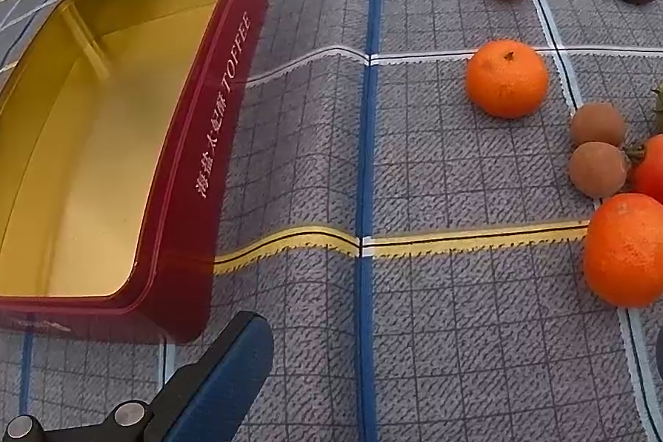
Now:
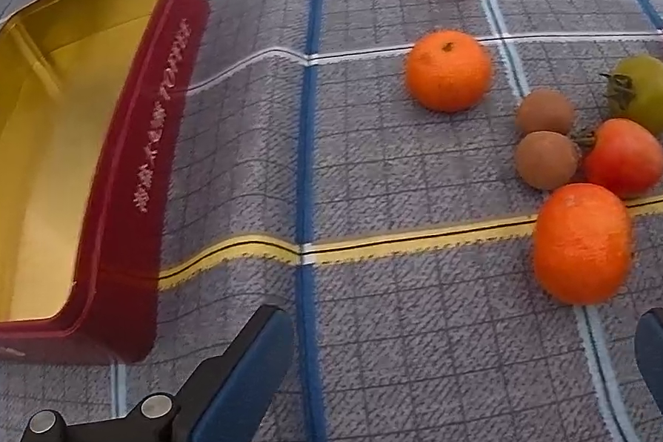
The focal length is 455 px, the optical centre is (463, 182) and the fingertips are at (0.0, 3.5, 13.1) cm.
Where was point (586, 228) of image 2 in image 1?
[636, 236]
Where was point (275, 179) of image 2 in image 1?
[337, 173]
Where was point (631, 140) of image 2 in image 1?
out of view
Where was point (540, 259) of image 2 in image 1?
[591, 263]
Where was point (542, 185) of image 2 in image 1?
[593, 193]
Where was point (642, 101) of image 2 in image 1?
out of view
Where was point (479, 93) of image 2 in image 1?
[536, 102]
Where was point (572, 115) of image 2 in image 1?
[623, 127]
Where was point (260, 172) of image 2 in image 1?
[323, 166]
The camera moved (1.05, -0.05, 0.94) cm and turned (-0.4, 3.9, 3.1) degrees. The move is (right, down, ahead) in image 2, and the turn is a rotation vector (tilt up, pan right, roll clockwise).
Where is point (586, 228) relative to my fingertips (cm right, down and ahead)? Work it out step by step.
In image 1: (636, 236)
Lens distortion: too large to triangulate
Depth by eye ≈ 13.8 cm
Right of the camera = (x − centre x) × depth ÷ focal length = (586 − 463) × 13.8 ÷ 455 = 3.7 cm
Down from the camera = (y − centre y) × depth ÷ focal length = (228 − 182) × 13.8 ÷ 455 = 1.4 cm
Offset = (right, down, depth) − fingertips = (3.7, 1.4, 13.8) − (0.0, 3.5, 13.1) = (3.7, -2.1, 0.7) cm
Between the fingers? no
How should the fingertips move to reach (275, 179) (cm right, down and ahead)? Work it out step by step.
In image 1: (337, 173)
Lens distortion: too large to triangulate
Depth by eye ≈ 17.5 cm
Right of the camera ≈ -7.7 cm
Down from the camera ≈ -0.1 cm
Offset = (right, down, depth) − fingertips = (-7.7, -0.1, 17.5) − (0.0, 3.5, 13.1) = (-7.7, -3.6, 4.4) cm
Between the fingers? no
